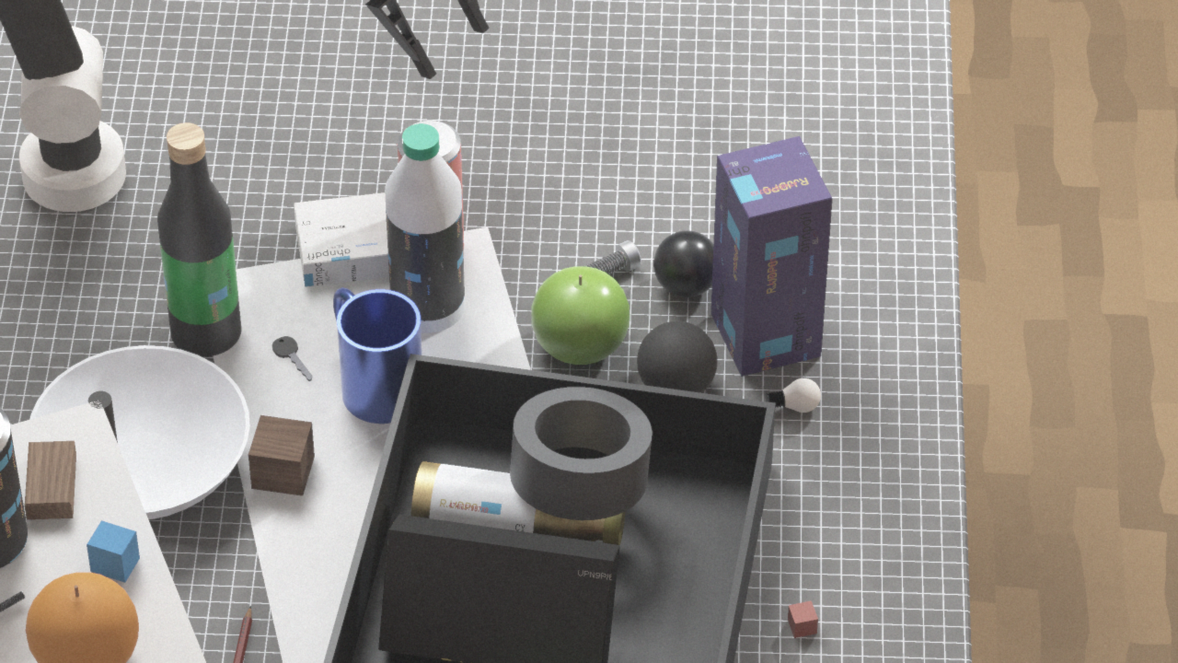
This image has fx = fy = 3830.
Can you tell me which is farther away, the point at column 1040, row 306 or the ball at column 685, row 263?

the point at column 1040, row 306

What's the camera depth reading for the bowl at column 162, row 419? Measure in centimeters.

316 cm

How far away does the mug at column 375, row 349 sit from the point where this was shot? Measure in centimeters.

310 cm

How far away does the block at column 281, row 455 sit from the point where this was shot? Measure in centimeters.

309 cm

What depth does the camera see the point at column 93, row 642 at? Measure in centimeters.

258 cm

Let me know the depth of the point at column 156, row 236. Measure in centimeters.

331 cm

The point at column 302, row 447 — depth? Measure in centimeters.

309 cm

